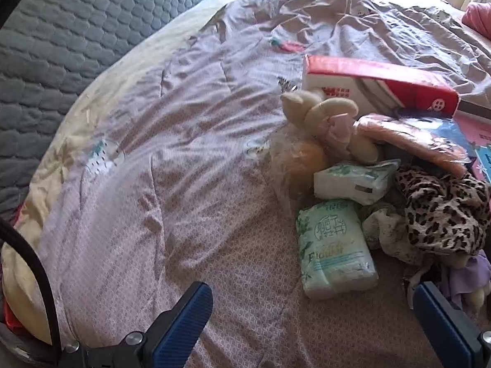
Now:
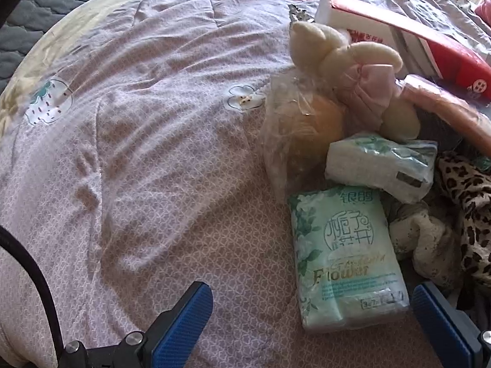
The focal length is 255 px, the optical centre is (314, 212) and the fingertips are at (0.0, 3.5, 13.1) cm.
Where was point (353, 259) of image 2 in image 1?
[332, 244]
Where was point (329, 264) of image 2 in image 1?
[317, 248]
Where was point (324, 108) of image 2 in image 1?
[309, 150]
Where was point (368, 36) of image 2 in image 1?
[338, 89]
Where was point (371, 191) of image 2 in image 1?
[345, 201]
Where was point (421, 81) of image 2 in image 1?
[372, 119]
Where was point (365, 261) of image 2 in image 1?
[341, 244]
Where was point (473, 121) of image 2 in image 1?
[410, 140]
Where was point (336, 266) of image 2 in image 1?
[322, 249]
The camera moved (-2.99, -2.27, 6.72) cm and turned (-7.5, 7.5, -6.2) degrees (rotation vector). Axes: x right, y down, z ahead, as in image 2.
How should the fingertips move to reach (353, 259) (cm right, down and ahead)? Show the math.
In image 1: (332, 244)
Lens distortion: small
Corrected for the turn = (332, 244) rotated by (7.5, -7.5, 6.2) degrees = (297, 210)
Shift in x = 297 - 353 = -56 px
Pixels from centre = 297 - 314 = -17 px
Depth = (focal length × move right - pixels from centre × move ahead) / shift = (255 × (-2.99) - (-17) × 6.72) / (-56) = (-762.45 - (-114.24)) / (-56) = -648.21 / (-56) = 11.6 cm
Right of the camera = (x - centre x) × depth / focal length = (353 - 314) × 11.6 / 255 = 1.8 cm
Down from the camera = (y - centre y) × depth / focal length = (259 - 212) × 11.6 / 255 = 2.1 cm
Offset = (right, down, depth) - fingertips = (1.8, 2.1, 11.6) - (0.0, 3.5, 13.1) = (1.8, -1.4, -1.5) cm
Would closing now pinch that exact spot? maybe
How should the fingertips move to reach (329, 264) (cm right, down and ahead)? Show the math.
In image 1: (317, 248)
Lens distortion: small
Corrected for the turn = (317, 248) rotated by (7.5, -7.5, 6.2) degrees = (282, 213)
Shift in y = 213 - 264 = -51 px
Pixels from centre = 213 - 212 = 1 px
Depth = (focal length × move down - pixels from centre × move ahead) / shift = (255 × (-2.27) - 1 × 6.72) / (-51) = (-578.85 - 6.72) / (-51) = -585.57 / (-51) = 11.5 cm
Right of the camera = (x - centre x) × depth / focal length = (329 - 314) × 11.5 / 255 = 0.7 cm
Down from the camera = (y - centre y) × depth / focal length = (264 - 212) × 11.5 / 255 = 2.3 cm
Offset = (right, down, depth) - fingertips = (0.7, 2.3, 11.5) - (0.0, 3.5, 13.1) = (0.7, -1.2, -1.6) cm
Would closing now pinch that exact spot? maybe
